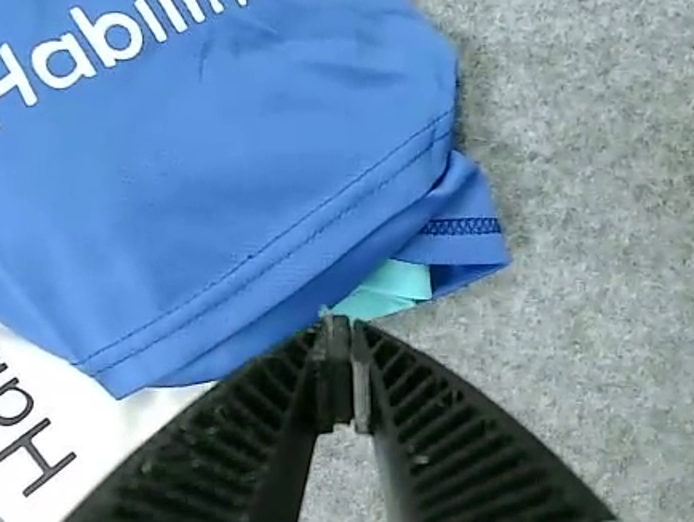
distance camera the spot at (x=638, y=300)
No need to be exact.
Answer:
Approximately 11 inches.
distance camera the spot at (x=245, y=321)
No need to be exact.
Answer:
Approximately 8 inches.
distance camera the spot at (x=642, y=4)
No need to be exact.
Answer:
Approximately 10 inches.
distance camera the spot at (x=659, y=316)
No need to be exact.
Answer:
Approximately 11 inches.
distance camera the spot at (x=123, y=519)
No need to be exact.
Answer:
Approximately 3 inches.
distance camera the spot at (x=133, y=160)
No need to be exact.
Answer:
Approximately 8 inches.
